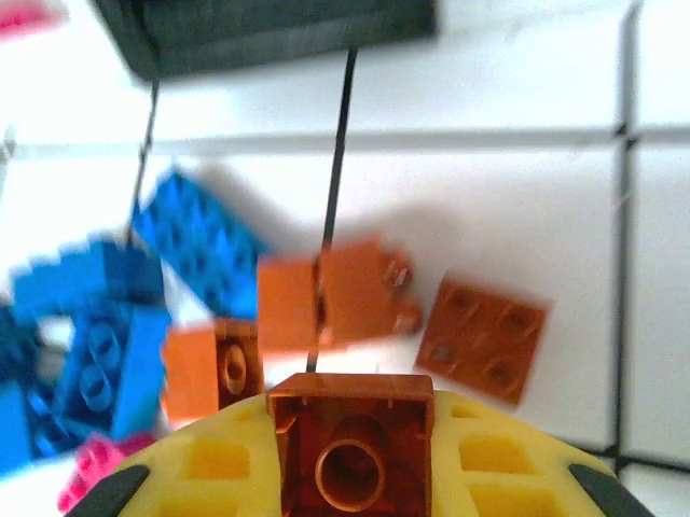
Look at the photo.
Using a heat-style depth colormap where near is light and far is dark, would the orange-brown lego at (x=353, y=433) or the orange-brown brick at (x=214, y=368) be the lighter patch? Answer the orange-brown lego at (x=353, y=433) or the orange-brown brick at (x=214, y=368).
Answer: The orange-brown lego
If every pixel's x is replaced by the image width minus x, which side of the orange-brown lego at (x=353, y=433) does the blue brick at (x=111, y=379) land on, left or right?
Answer: Right
Pushing the blue lego at (x=185, y=226) from its right side in the image, would it travel toward the edge or the middle of the photo?
Answer: The edge
Which side of the orange-brown brick at (x=214, y=368), right or left in the image, would need padding to protect it from a sideways knock against the orange-brown lego at (x=353, y=433)?
Answer: Right
If this photo were flipped upside down, would the orange-brown brick at (x=214, y=368) appear above the blue lego at (x=185, y=226)?
Answer: Yes
To retreat from the blue lego at (x=185, y=226), should a gripper at the image's centre head left or right in the picture?
Answer: Right
